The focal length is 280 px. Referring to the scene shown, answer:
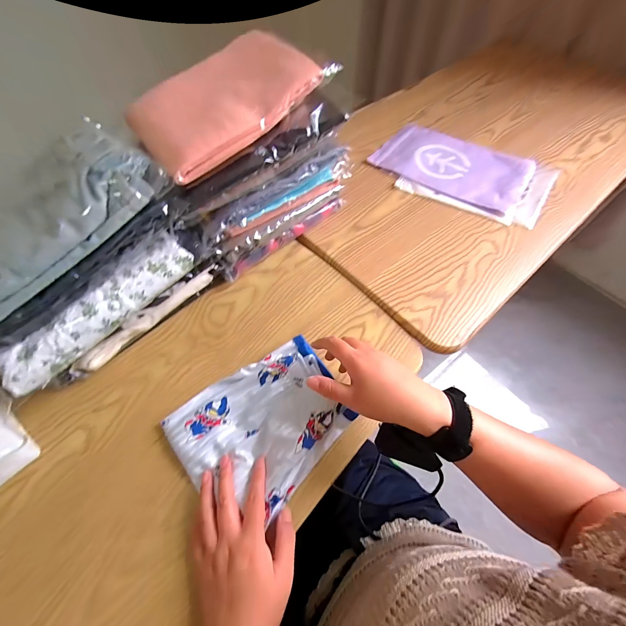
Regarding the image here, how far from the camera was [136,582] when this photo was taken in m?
0.29

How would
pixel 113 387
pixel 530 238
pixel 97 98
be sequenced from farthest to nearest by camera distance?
1. pixel 97 98
2. pixel 530 238
3. pixel 113 387

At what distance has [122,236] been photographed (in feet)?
1.04

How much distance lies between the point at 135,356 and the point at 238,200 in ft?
0.89

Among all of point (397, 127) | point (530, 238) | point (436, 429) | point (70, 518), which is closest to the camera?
point (436, 429)

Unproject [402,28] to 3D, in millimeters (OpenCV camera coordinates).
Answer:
(376, -1197, 1164)

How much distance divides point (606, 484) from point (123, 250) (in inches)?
22.11

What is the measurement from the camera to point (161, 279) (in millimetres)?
355

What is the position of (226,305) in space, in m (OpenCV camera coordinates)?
(-0.142, -0.012, 0.451)

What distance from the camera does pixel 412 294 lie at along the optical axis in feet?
1.47

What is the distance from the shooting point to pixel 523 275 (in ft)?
1.52

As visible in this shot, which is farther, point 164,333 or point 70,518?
point 164,333

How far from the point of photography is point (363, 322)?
43.4cm

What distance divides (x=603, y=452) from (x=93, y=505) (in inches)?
65.63

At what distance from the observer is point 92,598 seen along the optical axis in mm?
283

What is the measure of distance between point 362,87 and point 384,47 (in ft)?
0.70

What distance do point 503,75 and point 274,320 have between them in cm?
138.9

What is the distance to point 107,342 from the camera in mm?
381

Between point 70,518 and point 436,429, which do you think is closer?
point 436,429

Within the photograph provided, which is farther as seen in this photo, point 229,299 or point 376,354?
point 229,299

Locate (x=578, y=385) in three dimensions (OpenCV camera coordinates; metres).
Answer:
(1.123, 0.305, 1.171)

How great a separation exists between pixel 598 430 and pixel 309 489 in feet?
4.74

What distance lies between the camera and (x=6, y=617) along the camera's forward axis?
10.84 inches
